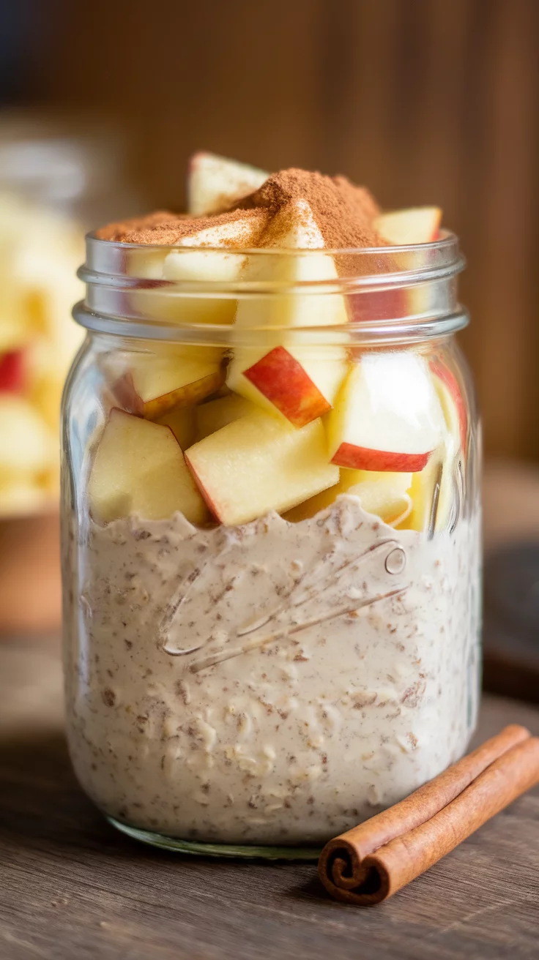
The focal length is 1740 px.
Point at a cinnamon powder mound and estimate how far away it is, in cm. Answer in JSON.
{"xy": [266, 202], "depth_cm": 35.5}
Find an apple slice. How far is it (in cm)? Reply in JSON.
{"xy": [283, 317], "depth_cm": 33.9}
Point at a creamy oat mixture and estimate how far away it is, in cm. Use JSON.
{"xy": [268, 671], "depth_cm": 34.8}
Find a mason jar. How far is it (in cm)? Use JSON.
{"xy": [269, 540], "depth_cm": 34.2}
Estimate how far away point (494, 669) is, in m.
0.452
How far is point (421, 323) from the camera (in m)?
0.356
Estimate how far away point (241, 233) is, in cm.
34.9
